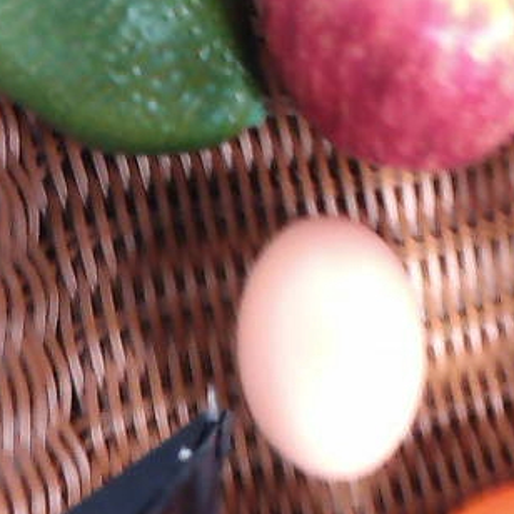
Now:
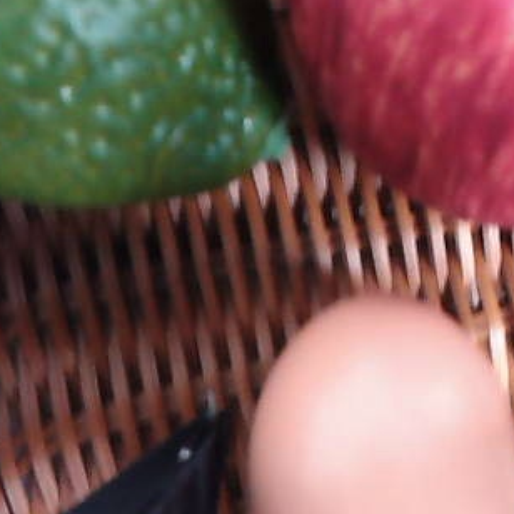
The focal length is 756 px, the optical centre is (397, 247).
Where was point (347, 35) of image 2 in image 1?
[298, 37]
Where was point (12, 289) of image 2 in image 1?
[77, 220]
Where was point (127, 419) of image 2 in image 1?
[153, 314]
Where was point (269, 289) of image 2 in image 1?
[252, 226]
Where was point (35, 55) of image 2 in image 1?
[121, 47]
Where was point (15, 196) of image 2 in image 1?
[98, 137]
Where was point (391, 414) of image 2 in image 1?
[328, 276]
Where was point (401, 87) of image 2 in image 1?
[327, 66]
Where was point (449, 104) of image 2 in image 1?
[353, 73]
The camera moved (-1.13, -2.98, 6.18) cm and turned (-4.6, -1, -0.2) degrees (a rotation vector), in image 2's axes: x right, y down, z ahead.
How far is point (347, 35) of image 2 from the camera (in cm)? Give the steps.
Same point in image 1: (298, 37)
Lens distortion: small
Corrected for the turn = (298, 37) rotated by (4.6, 1, 0.2) degrees = (310, -30)
Disparity in y = -30 − 35 = -65 px
Pixels from centre = -30 − 247 = -277 px
Depth = (focal length × move down − pixels from centre × move ahead) / disparity = (756 × (-2.98) − (-277) × 6.18) / (-65) = (-2252.88 − (-1711.86)) / (-65) = -541.02 / (-65) = 8.3 cm
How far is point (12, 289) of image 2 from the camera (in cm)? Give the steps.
Same point in image 1: (77, 220)
Lens distortion: small
Corrected for the turn = (77, 220) rotated by (4.6, 1, 0.2) degrees = (91, 158)
Disparity in y = 158 − 289 = -131 px
Pixels from centre = 158 − 247 = -89 px
Depth = (focal length × move down − pixels from centre × move ahead) / disparity = (756 × (-2.98) − (-89) × 6.18) / (-131) = (-2252.88 − (-550.02)) / (-131) = -1702.86 / (-131) = 13.0 cm
